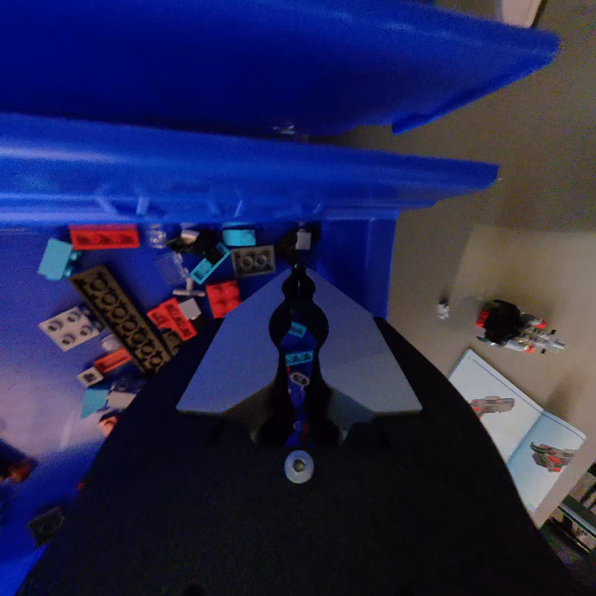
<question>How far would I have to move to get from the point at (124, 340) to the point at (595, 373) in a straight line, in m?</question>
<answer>0.556 meters</answer>
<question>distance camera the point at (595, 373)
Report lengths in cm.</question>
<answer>34.8 centimeters</answer>
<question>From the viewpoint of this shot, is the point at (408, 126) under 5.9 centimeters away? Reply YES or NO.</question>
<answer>NO</answer>
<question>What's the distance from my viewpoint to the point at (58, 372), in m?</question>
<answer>0.126 meters</answer>
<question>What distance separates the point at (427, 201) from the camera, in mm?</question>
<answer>83 millimeters</answer>
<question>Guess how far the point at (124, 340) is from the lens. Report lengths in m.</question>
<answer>0.130 meters</answer>
